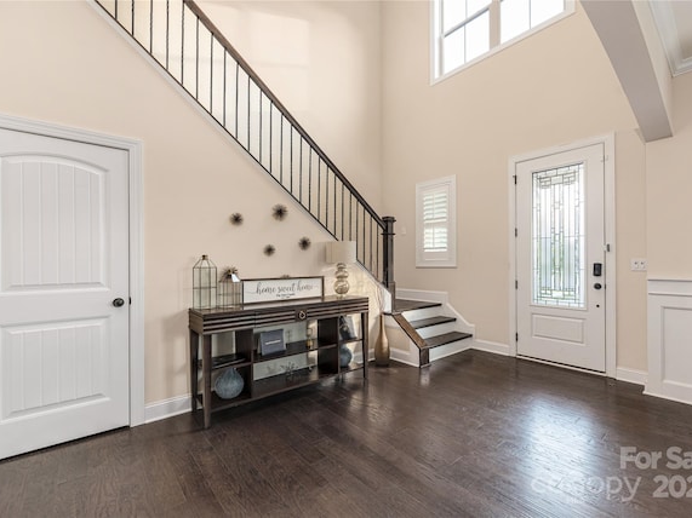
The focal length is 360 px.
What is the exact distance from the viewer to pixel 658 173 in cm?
307

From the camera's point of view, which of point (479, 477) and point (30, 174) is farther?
point (30, 174)

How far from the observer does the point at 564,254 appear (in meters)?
3.87

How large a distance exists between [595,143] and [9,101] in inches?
192

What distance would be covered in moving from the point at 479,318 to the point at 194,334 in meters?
3.48

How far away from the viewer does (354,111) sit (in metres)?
5.87

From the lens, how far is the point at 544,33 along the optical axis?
158 inches

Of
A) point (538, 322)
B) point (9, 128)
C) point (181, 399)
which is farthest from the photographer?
point (538, 322)

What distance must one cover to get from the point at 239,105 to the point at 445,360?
13.7ft

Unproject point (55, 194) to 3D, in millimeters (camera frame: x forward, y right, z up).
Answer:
(2452, -1943, 434)

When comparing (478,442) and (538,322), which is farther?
(538,322)

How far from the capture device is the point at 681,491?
6.00ft

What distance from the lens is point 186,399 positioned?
2944 millimetres

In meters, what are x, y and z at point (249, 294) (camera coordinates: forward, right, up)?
(3.09, -0.83, -0.31)

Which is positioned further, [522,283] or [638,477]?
[522,283]

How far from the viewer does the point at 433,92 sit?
5.33m

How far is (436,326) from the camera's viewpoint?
4661mm

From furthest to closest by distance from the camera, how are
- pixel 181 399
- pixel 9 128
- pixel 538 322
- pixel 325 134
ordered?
pixel 325 134 > pixel 538 322 > pixel 181 399 > pixel 9 128

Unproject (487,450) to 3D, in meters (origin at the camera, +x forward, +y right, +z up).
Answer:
(2.26, 0.91, -1.23)

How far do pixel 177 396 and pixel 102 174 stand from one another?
5.84 feet

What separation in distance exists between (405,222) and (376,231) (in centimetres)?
50

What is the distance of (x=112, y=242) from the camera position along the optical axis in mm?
2645

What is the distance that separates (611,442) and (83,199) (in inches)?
156
